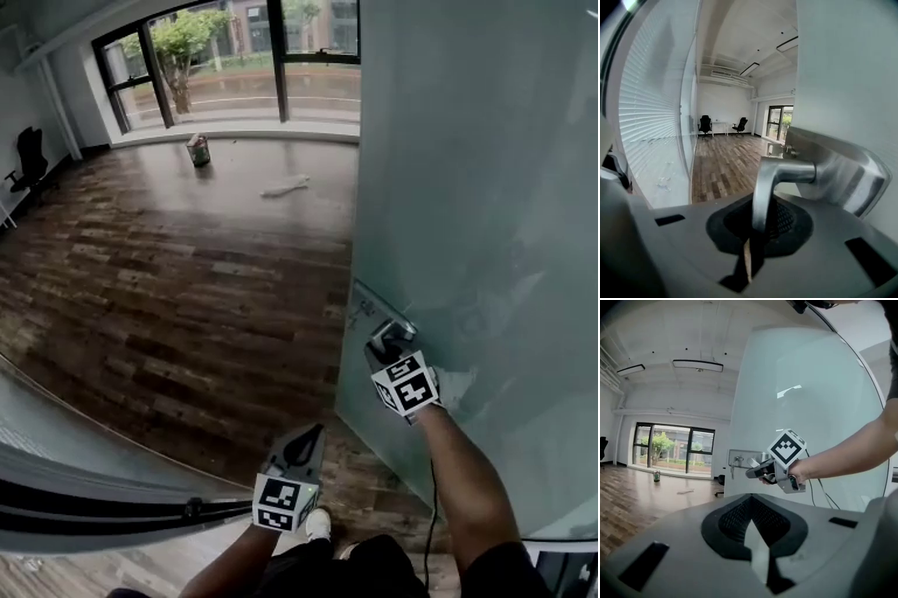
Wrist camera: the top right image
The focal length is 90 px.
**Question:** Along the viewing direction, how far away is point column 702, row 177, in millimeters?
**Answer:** 1543 mm.

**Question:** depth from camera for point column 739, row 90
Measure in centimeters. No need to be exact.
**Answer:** Maybe 455 cm.

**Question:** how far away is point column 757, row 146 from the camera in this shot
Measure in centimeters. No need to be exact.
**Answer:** Its depth is about 348 cm.

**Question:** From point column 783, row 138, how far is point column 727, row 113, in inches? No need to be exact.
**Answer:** I'd say 133 in.

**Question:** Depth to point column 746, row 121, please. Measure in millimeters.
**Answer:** About 5107 mm.

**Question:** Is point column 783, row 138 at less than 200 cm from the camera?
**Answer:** Nope.

